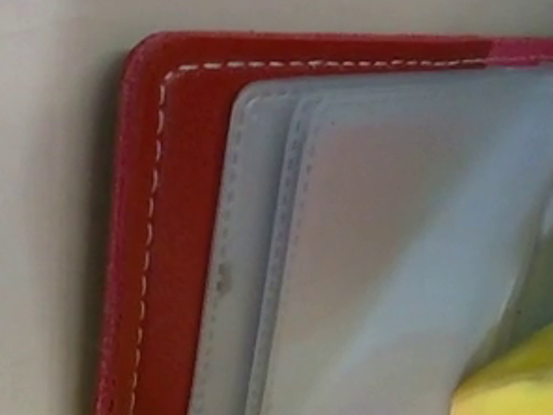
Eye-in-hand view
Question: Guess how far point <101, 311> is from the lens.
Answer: Around 7.9 cm.

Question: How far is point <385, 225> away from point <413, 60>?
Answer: Best guess: 2.1 cm.

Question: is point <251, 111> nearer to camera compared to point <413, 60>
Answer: Yep.

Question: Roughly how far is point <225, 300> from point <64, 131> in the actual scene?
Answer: I'd say 2.7 cm.

